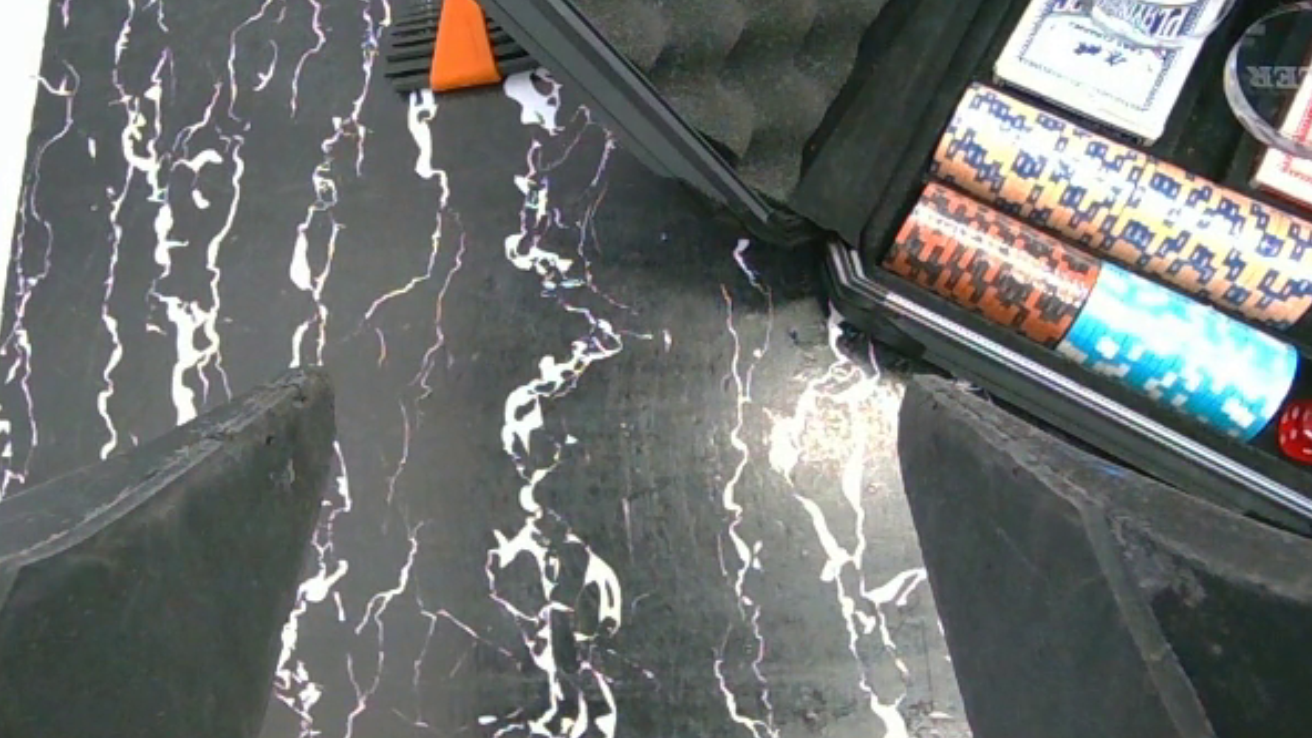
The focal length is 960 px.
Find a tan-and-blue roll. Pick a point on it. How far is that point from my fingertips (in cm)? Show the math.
Where the fingertips would meet: pixel (612, 394), depth: about 14.9 cm
Tan-and-blue roll: pixel (1084, 187), depth: about 34.3 cm
Forward = object depth - fingertip depth = 34.3 - 14.9 = 19.4 cm
Right of the fingertips: about 16.7 cm
Down from the fingertips: about -5.1 cm
Straight-line distance = sqrt(forward^2 + right^2 + down^2) = sqrt(19.4^2 + 16.7^2 + (-5.1)^2) = 26.1 cm
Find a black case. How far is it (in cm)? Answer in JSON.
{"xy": [936, 36], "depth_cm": 35.1}
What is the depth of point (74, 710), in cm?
8.1
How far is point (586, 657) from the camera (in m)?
0.360
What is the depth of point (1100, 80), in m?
0.369
